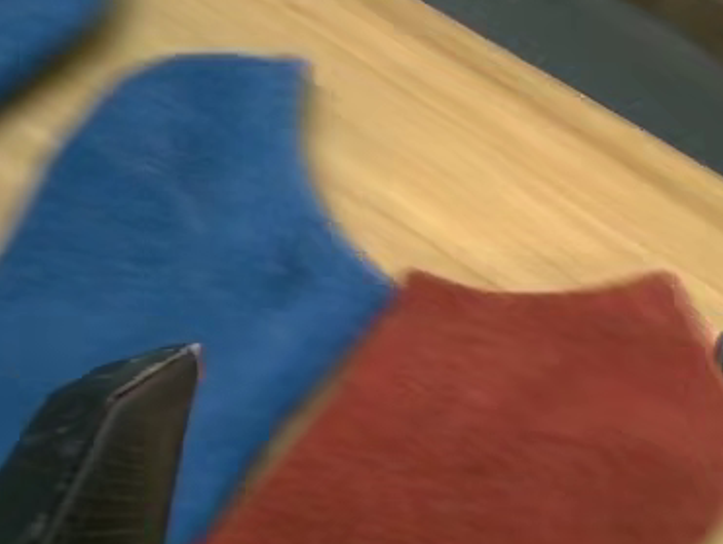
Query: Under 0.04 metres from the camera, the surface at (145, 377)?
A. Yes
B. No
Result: B.
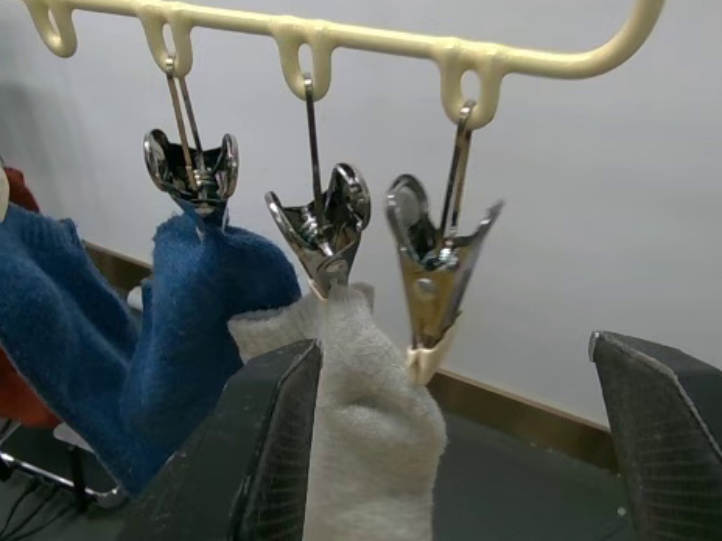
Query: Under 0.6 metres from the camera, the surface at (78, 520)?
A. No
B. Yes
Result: A.
